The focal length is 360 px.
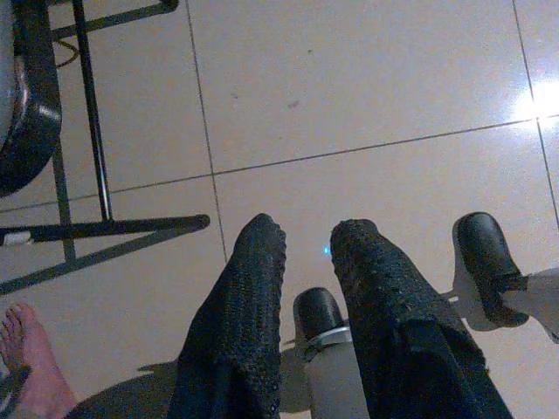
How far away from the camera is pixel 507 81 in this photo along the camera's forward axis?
2.097 feet

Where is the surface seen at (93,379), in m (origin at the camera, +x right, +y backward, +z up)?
(-0.352, -0.657, -0.317)

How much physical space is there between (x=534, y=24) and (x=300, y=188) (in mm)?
514

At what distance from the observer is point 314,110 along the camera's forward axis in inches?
25.76

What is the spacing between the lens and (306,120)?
2.148ft

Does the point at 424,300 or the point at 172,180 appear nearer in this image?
the point at 424,300

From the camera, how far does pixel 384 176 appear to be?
0.642 meters

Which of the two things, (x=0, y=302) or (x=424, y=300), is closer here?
(x=424, y=300)

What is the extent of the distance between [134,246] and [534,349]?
0.732 meters

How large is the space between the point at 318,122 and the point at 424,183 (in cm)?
22.0

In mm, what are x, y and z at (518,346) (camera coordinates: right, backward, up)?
(416, -624, -242)

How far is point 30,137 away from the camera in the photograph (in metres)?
0.286

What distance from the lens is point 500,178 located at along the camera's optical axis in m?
0.632

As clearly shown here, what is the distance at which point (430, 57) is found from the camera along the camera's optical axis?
0.645 m

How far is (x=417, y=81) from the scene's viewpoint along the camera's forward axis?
64.5cm

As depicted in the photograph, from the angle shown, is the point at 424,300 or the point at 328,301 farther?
the point at 328,301

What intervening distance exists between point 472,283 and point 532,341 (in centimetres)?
14.5

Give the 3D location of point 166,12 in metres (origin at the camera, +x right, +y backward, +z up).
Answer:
(-0.222, -0.676, 0.375)

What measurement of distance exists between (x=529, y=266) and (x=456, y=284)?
0.432ft

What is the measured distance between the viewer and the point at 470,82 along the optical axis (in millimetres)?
641

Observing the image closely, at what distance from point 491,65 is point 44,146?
0.705 meters
